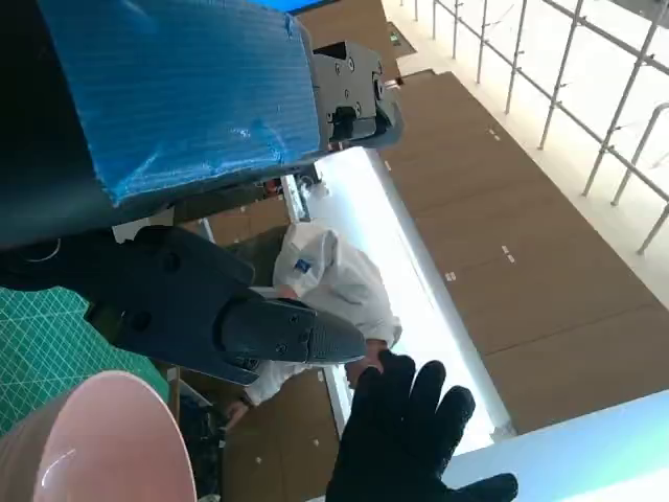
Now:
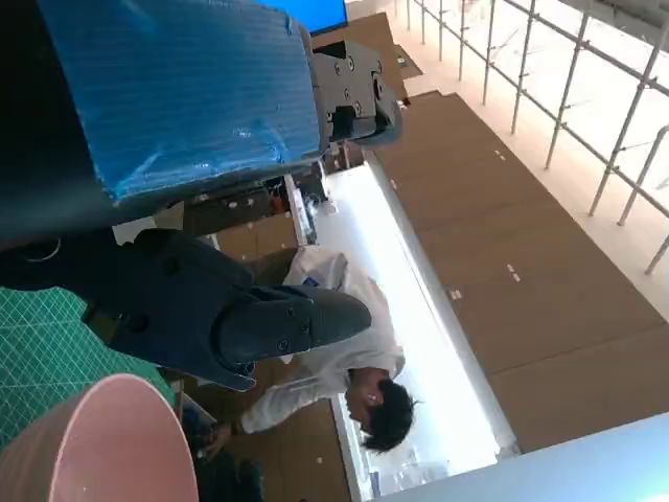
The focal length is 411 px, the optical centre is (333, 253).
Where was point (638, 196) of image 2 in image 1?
[632, 175]
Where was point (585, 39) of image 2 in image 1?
[582, 14]
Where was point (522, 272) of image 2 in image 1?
[516, 253]
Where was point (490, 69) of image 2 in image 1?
[485, 47]
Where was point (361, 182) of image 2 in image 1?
[354, 165]
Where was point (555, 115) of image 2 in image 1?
[550, 94]
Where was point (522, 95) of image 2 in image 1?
[517, 73]
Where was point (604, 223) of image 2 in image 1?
[598, 203]
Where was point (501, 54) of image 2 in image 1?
[495, 31]
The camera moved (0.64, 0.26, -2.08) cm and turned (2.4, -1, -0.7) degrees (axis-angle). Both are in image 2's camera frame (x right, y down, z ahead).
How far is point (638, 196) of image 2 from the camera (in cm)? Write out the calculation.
Match in image 1: (632, 175)
Lens distortion: small
Without the rotation = (632, 175) rotated by (-2.4, 1, 0.7) degrees = (642, 196)
Parallax in x = 642 - 638 = 4 px, too small to triangulate
Estimated depth ≈ 266.8 cm
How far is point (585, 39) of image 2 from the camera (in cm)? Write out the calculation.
Match in image 1: (582, 14)
Lens distortion: small
Without the rotation = (582, 14) rotated by (-2.4, 1, 0.7) degrees = (589, 37)
Parallax in x = 589 - 585 = 4 px, too small to triangulate
Estimated depth ≈ 274.8 cm
